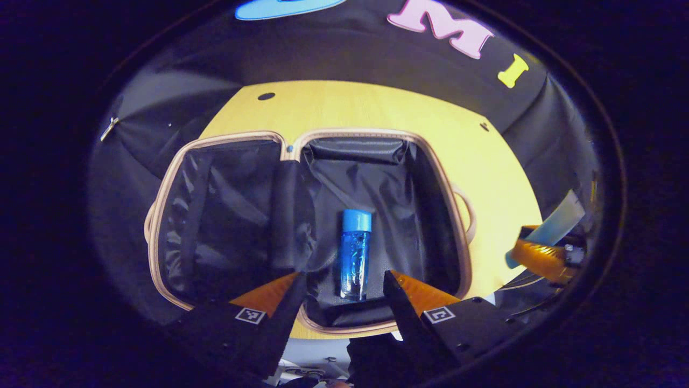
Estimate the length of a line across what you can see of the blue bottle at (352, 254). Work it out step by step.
Actual size ≈ 3.9 cm
Endpoints: (339, 254), (369, 256)
Apparent size = √((369 - 339)² + (256 - 254)²) = 30 px
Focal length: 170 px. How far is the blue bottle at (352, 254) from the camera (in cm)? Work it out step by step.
Depth = focal length · actual size / apparent size = 170 · 3.9 / 30 = 22.1 cm
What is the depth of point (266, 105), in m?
0.389
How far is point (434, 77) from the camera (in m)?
0.386
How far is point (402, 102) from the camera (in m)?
0.452
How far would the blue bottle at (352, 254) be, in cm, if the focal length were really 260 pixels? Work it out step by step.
Depth = focal length · actual size / apparent size = 260 · 3.9 / 30 = 33.8 cm
